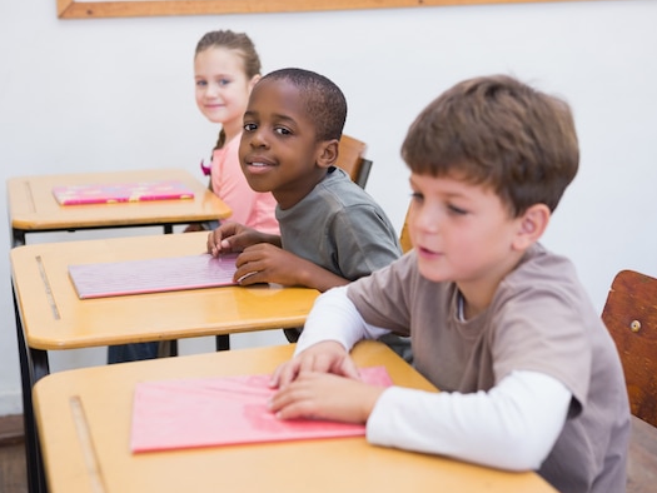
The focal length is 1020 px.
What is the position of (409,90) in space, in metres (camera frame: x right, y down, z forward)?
(0.27, -0.52, 3.42)

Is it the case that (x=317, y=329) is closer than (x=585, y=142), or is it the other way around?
(x=317, y=329)

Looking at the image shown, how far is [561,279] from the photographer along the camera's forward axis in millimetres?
1149

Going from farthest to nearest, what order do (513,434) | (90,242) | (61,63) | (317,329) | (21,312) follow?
(61,63)
(90,242)
(21,312)
(317,329)
(513,434)

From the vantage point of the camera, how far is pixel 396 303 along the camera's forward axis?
54.6 inches

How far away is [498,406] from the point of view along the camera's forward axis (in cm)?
101

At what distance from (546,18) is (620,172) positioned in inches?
25.5

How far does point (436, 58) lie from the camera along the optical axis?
11.3 feet

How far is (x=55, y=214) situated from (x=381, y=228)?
2.98 feet

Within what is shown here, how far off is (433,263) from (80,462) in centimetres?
44

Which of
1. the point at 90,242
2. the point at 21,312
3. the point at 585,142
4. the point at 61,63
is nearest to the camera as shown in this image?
the point at 21,312

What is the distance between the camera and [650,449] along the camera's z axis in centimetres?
291

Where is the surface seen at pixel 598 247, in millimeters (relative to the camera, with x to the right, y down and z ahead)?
(1007, 2, 3783)

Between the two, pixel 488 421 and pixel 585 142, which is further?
pixel 585 142

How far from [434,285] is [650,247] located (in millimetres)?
2760

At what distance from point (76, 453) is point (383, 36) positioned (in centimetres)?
251

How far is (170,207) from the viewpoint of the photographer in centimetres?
245

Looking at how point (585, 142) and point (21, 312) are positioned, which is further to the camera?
point (585, 142)

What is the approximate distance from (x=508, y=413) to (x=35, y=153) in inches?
93.9

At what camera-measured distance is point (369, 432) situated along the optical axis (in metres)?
1.05

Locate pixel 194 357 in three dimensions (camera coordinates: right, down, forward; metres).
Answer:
(-0.18, 0.15, 1.35)

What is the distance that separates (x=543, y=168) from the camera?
44.6 inches

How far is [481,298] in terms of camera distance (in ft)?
3.99
